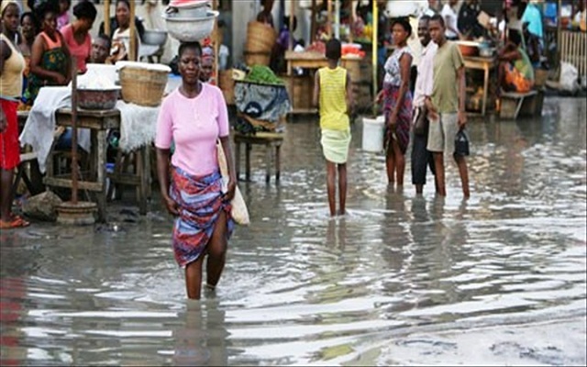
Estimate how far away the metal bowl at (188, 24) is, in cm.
1000.0
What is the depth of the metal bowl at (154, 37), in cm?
1717.2
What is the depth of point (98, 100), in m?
12.566
